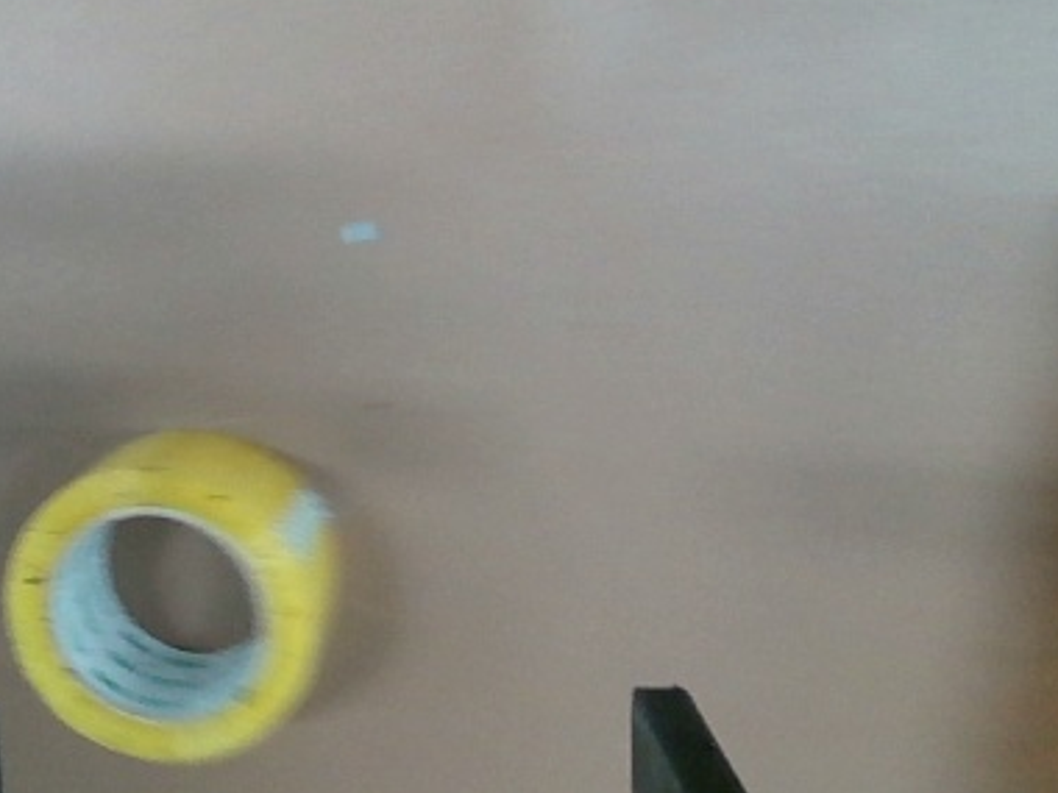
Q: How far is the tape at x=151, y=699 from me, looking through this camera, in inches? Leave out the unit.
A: 15.3
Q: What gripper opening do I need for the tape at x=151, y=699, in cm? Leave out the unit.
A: 11.5
